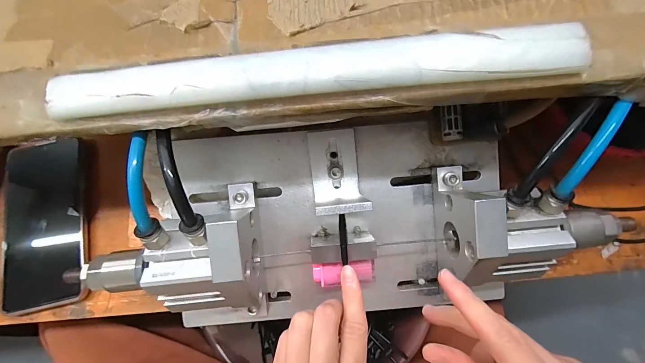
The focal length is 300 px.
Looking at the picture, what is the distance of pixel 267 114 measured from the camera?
0.559ft

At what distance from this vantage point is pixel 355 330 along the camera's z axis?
198 mm

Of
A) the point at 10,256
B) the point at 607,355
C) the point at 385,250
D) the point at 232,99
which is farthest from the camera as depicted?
the point at 607,355

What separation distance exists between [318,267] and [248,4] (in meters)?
0.189

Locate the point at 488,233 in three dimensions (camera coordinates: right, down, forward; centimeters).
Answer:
(10.3, 3.2, 18.6)

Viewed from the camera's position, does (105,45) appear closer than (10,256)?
Yes

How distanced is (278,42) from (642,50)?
201 millimetres

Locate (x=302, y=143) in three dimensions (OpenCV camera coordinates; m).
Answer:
(-0.016, -0.032, 0.246)

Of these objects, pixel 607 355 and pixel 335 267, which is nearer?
pixel 335 267

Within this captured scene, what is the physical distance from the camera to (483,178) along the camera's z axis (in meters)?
0.251

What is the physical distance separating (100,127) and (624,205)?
43.5 centimetres

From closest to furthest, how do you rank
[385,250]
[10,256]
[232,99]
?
[232,99]
[385,250]
[10,256]

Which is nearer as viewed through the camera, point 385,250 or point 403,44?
point 403,44

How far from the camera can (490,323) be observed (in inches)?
6.08

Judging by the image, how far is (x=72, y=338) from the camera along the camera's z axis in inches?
13.55

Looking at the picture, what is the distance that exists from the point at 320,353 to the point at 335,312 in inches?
1.01

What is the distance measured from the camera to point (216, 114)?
0.562ft

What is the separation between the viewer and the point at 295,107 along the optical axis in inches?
6.63

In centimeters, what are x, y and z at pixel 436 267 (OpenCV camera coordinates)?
(9.7, 7.4, 25.5)

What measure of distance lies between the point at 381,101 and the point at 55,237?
1.167 feet

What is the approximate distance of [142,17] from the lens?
0.187m

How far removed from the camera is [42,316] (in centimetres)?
27.8

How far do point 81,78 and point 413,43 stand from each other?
182 millimetres
